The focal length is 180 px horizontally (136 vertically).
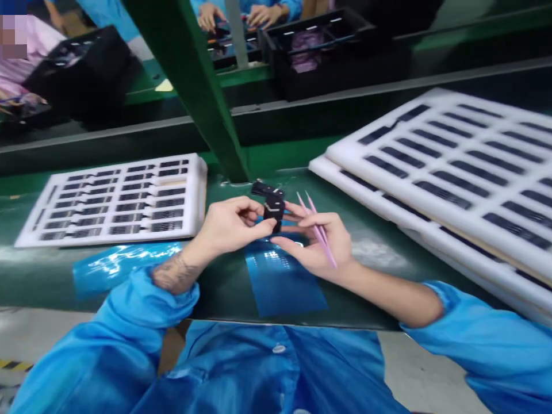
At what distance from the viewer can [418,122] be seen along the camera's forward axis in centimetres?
36.3

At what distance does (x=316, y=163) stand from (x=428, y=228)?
8.58 inches

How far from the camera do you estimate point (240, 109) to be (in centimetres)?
55.8

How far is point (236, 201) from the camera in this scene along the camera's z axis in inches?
9.62

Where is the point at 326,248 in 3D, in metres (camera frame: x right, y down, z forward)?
(0.058, 0.067, 0.237)

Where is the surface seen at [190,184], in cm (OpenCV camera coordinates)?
(-18.1, -6.3, 35.7)

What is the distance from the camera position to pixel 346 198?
1.340 ft

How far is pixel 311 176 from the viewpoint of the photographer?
0.422 metres

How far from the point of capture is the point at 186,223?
31.4 cm

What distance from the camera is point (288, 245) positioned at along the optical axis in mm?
244

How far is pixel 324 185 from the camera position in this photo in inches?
16.32

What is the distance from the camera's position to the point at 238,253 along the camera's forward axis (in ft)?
1.141

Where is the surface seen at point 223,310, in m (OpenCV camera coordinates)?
(-0.094, 0.243, 0.307)

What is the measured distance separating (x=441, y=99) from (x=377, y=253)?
0.377m

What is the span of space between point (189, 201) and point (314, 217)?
0.801 feet

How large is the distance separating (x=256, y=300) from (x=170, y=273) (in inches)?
6.39
